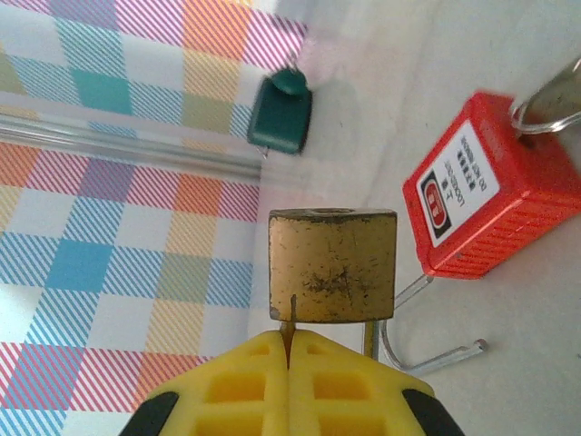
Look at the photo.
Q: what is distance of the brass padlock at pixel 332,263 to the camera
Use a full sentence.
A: From the viewpoint of this photo, the brass padlock at pixel 332,263 is 80 mm away.
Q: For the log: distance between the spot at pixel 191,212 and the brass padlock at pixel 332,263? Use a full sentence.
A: The straight-line distance between the spot at pixel 191,212 and the brass padlock at pixel 332,263 is 656 mm.
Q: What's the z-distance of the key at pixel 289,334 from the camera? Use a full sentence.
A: Along the camera's viewing axis, the key at pixel 289,334 is 85 mm out.
